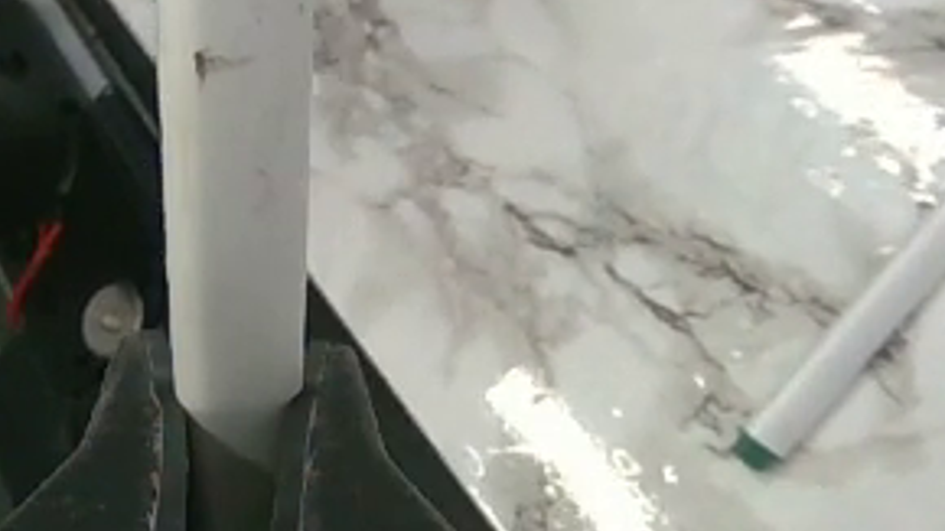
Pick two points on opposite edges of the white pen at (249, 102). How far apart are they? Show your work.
Actual size ≈ 1.2 cm
Opposite edges: (162, 106), (308, 101)
Size in pixels = sqrt((308 - 162)^2 + (106 - 101)^2) = 146 px
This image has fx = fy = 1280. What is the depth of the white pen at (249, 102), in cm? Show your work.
Distance from the camera = focal length * actual size / size in pixels = 1280 * 1.2 / 146 = 10.5 cm
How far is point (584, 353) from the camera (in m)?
0.372
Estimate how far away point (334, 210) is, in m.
0.443
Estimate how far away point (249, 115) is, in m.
0.101
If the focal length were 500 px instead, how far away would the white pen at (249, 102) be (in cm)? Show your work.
Distance from the camera = focal length * actual size / size in pixels = 500 * 1.2 / 146 = 4.1 cm
